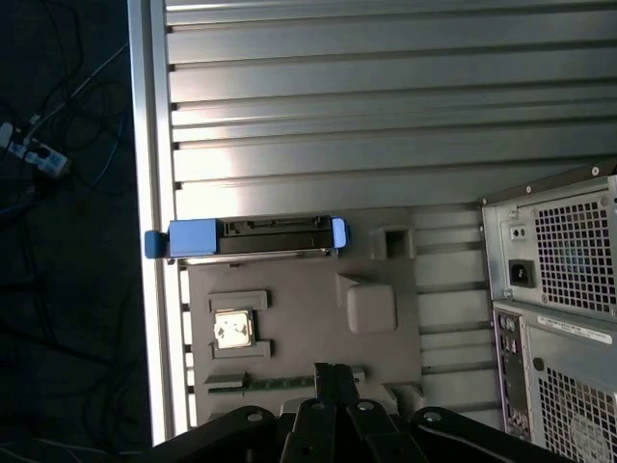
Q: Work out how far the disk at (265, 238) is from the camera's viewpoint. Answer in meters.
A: It's 0.220 m away.
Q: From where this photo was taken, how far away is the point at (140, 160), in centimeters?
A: It's roughly 37.6 cm from the lens.
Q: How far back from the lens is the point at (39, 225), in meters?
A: About 1.181 m.
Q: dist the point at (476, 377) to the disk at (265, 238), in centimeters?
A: Around 28.1 cm.
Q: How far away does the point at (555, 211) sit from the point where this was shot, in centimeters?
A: Somewhere near 28.9 cm.
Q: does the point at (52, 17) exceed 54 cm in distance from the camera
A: Yes
